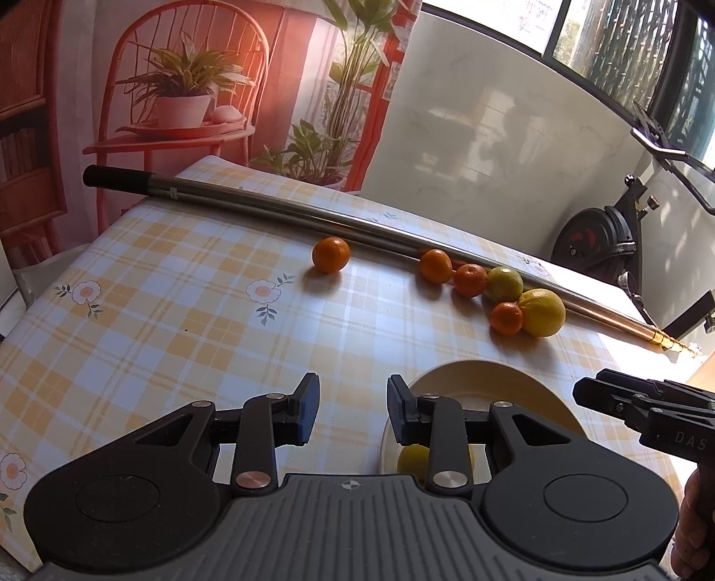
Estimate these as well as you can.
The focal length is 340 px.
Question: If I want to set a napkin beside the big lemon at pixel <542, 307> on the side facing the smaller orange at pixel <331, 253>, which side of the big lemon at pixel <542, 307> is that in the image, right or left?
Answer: left

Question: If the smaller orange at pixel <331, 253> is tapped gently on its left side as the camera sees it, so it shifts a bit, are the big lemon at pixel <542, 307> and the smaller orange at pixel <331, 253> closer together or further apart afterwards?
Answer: closer together

